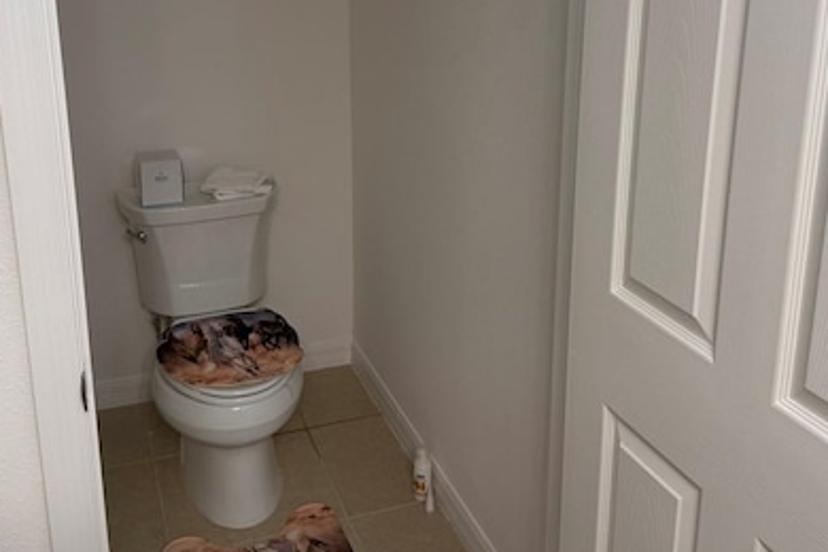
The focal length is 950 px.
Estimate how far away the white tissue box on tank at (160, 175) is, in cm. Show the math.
Endpoints: (159, 150), (159, 207)
Real size: about 15.2 cm
Size in pixels = 207 - 150 = 57 px
Distance from the camera = focal length * real size / size in pixels = 950 * 15.2 / 57 = 253.3 cm
